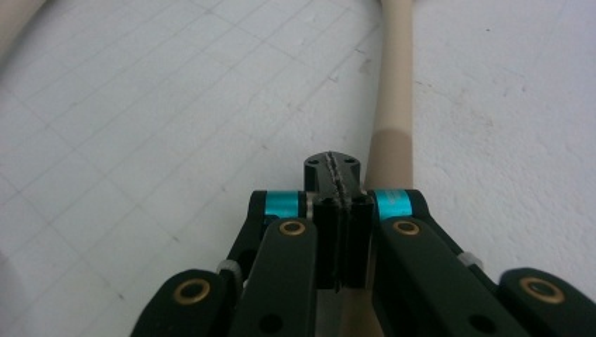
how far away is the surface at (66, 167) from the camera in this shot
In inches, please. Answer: Close to 4.7 inches.
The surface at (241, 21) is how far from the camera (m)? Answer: I'd say 0.160 metres.
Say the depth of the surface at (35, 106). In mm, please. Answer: 132 millimetres from the camera.
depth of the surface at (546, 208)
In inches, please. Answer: It's roughly 4.5 inches from the lens.
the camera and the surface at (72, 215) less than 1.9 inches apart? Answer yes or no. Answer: No.
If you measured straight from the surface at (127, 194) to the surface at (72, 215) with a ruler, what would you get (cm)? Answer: About 2.0 centimetres apart.
